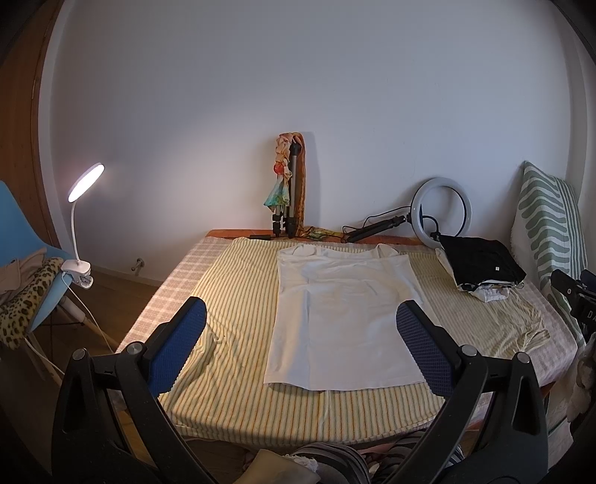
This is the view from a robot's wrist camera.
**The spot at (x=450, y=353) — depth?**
roughly 6.3 cm

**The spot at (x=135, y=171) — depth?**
roughly 72.8 cm

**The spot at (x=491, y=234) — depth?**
roughly 74.0 cm

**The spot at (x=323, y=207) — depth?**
roughly 75.5 cm

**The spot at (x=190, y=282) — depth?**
roughly 52.8 cm

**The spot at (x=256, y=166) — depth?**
roughly 70.5 cm

